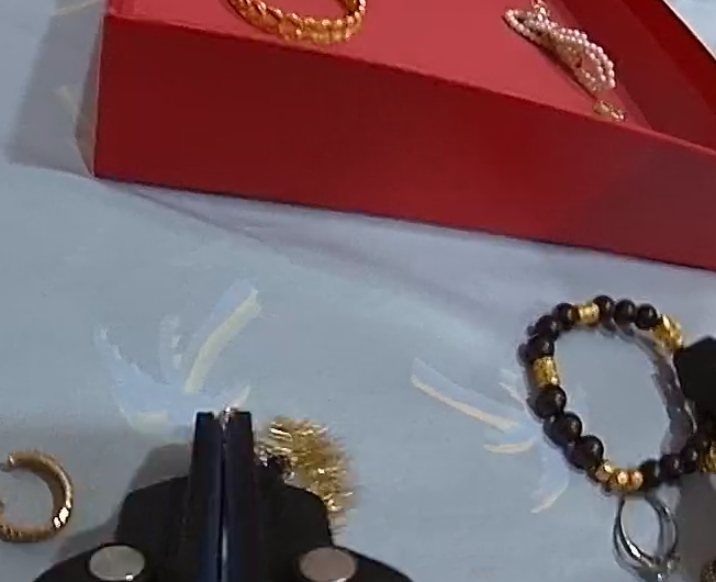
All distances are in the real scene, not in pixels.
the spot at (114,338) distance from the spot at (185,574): 7.2 cm
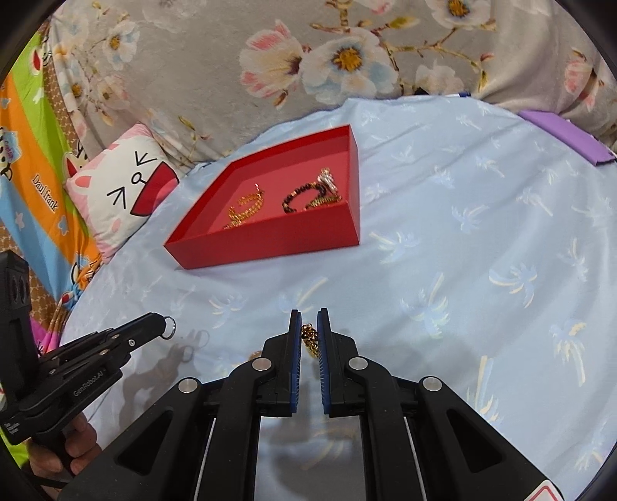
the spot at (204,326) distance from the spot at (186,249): 10.5 cm
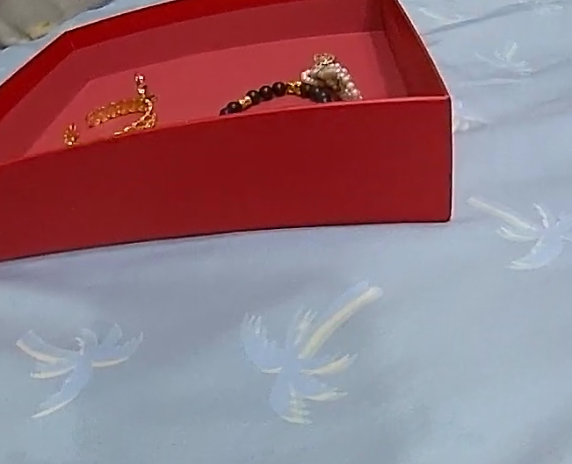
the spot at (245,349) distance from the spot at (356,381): 3.6 cm
